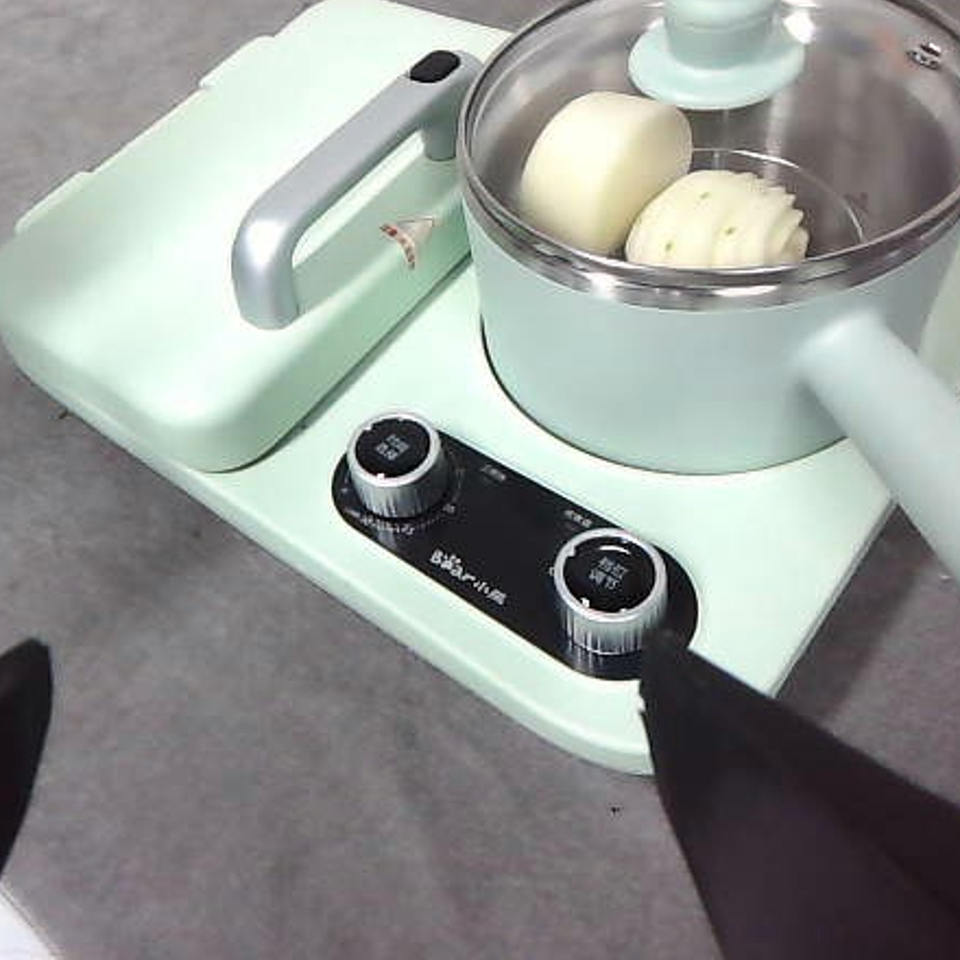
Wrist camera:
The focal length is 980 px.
Side of the gripper the green knob located at (721, 12) is on (as seen in the image): right
From the camera's view, the small steamer located at (679, 348) is located, with respect to the hand, on the right.
Increasing the gripper's distance from the flat mint-green griddle located at (199, 282) requires a lateral move to the right.
The way the small steamer located at (679, 348) must go, vertically in the frame, to land at the green knob located at (721, 12) is up.
